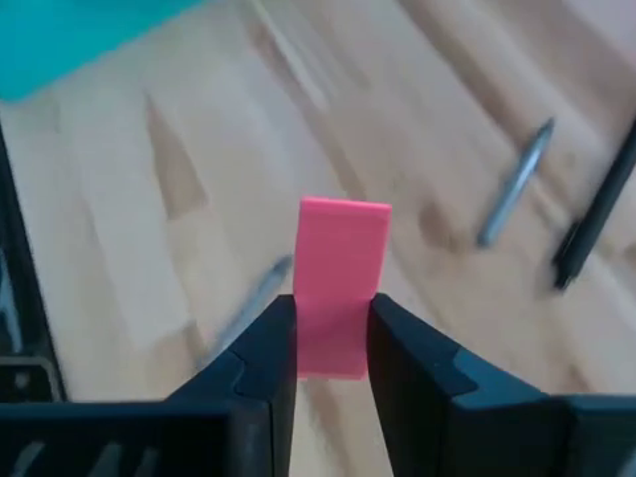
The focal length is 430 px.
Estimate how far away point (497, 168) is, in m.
0.256
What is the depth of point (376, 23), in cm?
30.7
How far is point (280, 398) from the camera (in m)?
0.064
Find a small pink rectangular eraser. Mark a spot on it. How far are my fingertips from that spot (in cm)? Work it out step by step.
Where the fingertips would meet: pixel (337, 313), depth ~ 10.9 cm
Small pink rectangular eraser: pixel (338, 281), depth ~ 9.8 cm
Ahead = object depth - fingertip depth = 9.8 - 10.9 = -1.1 cm
Right of the fingertips ~ -0.1 cm
Down from the fingertips ~ -0.9 cm
Distance = sqrt(ahead**2 + right**2 + down**2) = sqrt((-1.1)**2 + (-0.1)**2 + (-0.9)**2) = 1.4 cm
